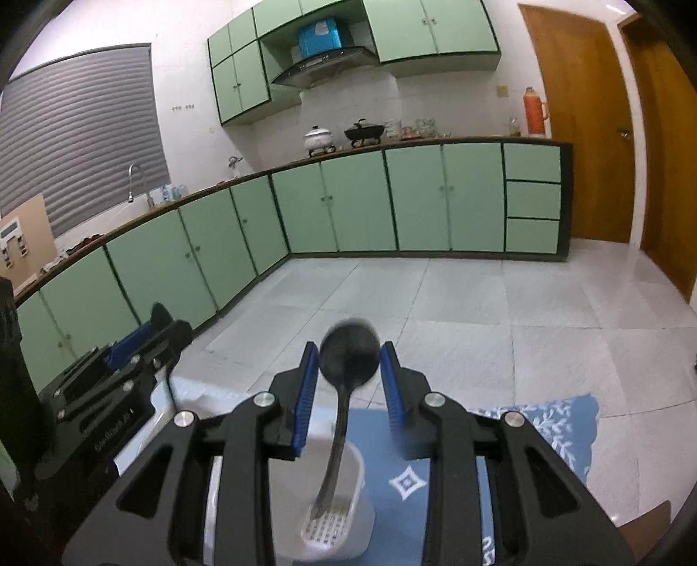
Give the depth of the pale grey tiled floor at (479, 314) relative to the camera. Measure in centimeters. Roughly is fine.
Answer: Estimated at 114 cm.
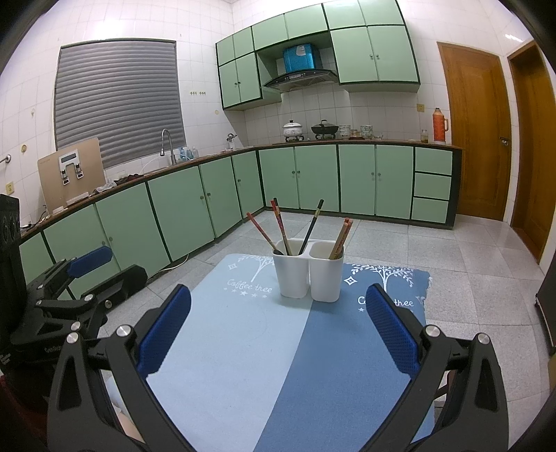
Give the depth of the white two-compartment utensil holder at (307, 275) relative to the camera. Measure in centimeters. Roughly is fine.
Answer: Estimated at 46 cm.
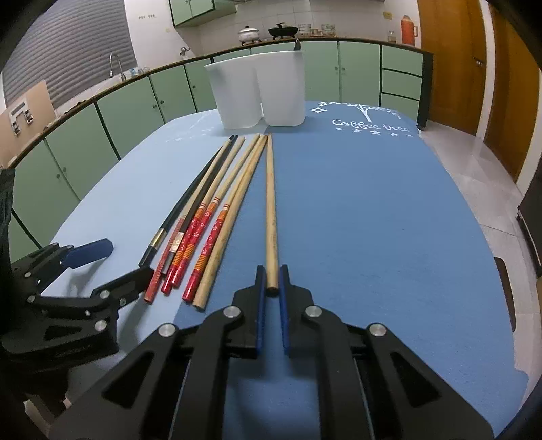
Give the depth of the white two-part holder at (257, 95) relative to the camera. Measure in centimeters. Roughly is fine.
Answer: Estimated at 28 cm.
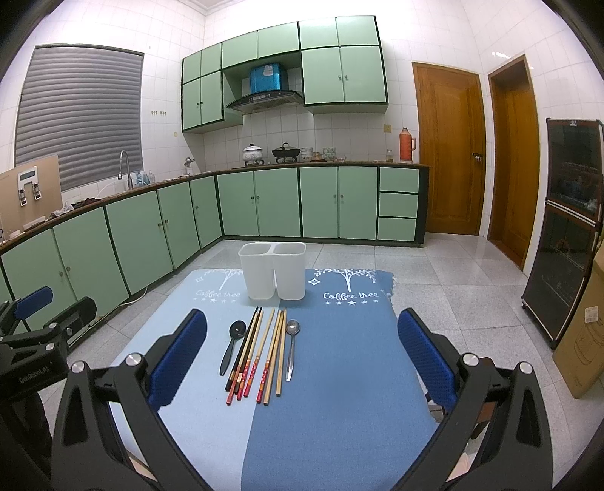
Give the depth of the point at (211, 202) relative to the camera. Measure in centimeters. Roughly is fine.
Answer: Estimated at 229 cm.
